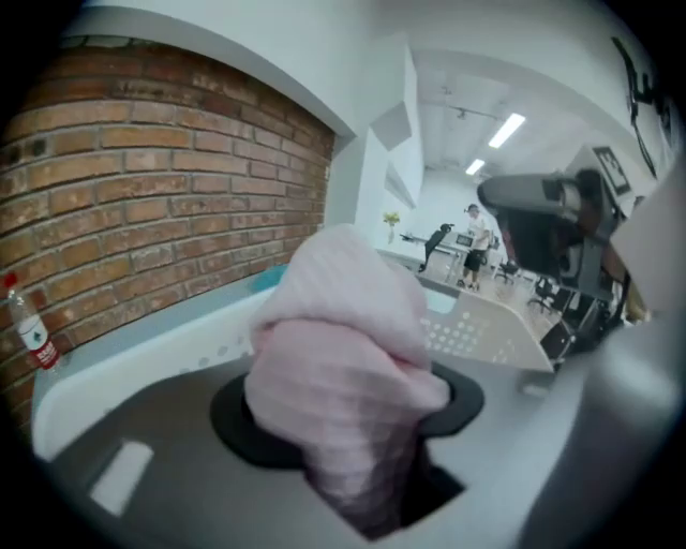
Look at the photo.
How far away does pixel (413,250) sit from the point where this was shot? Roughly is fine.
Measured from the camera, pixel (413,250) is 1.44 m away.

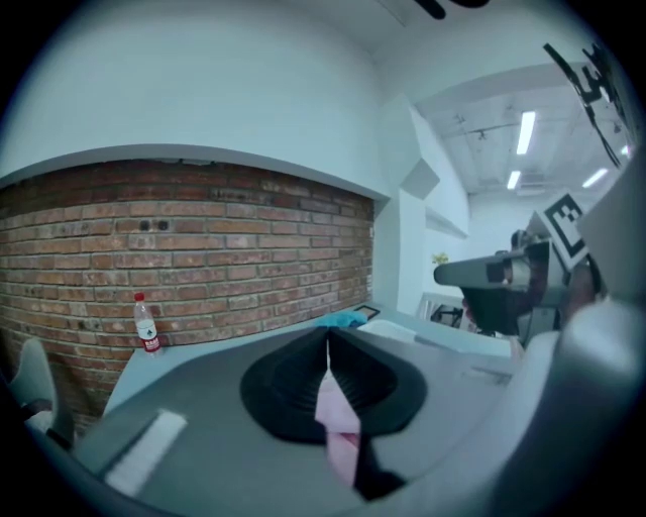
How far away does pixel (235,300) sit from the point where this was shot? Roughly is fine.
Measured from the camera, pixel (235,300) is 0.52 m away.

